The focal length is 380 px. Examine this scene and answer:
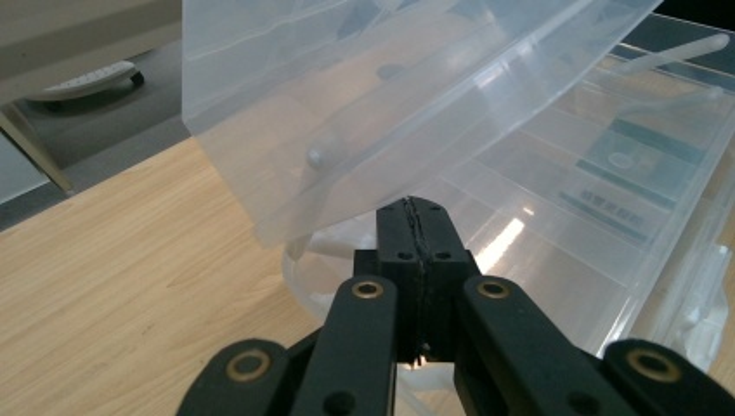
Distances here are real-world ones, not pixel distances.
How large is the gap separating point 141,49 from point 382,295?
1446mm

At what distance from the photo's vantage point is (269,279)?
0.328m

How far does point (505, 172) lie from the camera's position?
1.240ft

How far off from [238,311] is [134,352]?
8.2 centimetres

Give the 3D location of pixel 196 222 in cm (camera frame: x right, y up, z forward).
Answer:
(-16.9, -1.6, 37.3)

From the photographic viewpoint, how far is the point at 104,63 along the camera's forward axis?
1.153m

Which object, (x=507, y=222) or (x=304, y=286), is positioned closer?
(x=304, y=286)

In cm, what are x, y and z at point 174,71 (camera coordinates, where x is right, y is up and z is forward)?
(-89.0, 62.3, 172.6)

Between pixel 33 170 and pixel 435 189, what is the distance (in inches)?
52.89

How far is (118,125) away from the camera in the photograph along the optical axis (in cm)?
146.9

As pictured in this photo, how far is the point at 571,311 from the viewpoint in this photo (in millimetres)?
283

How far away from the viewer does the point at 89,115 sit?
4.987 ft

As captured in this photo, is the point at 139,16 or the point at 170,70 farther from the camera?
the point at 170,70

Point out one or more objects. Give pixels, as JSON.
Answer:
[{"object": "tilted lid", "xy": [390, 96]}]

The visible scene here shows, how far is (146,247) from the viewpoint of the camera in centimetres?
35.5

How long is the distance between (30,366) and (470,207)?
0.381 m

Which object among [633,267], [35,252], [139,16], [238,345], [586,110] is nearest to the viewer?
[238,345]

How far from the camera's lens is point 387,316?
6.6 cm
